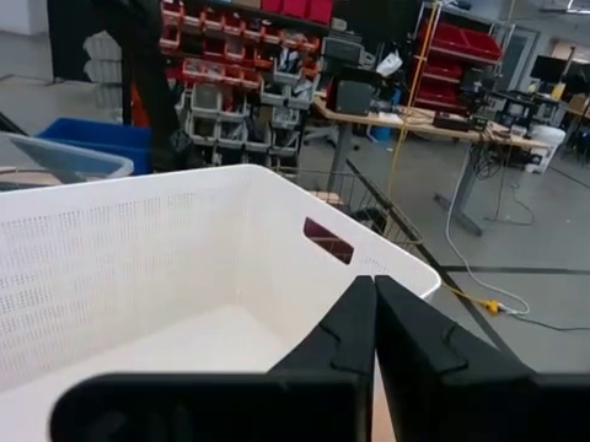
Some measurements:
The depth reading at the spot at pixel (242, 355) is 51.6 cm.
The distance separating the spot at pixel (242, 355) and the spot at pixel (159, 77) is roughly 43.0 cm.
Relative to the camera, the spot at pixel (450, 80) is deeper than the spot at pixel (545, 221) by 142.5 cm.
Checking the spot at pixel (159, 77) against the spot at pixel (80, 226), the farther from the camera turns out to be the spot at pixel (159, 77).
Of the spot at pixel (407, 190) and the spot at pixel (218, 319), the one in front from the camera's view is the spot at pixel (218, 319).
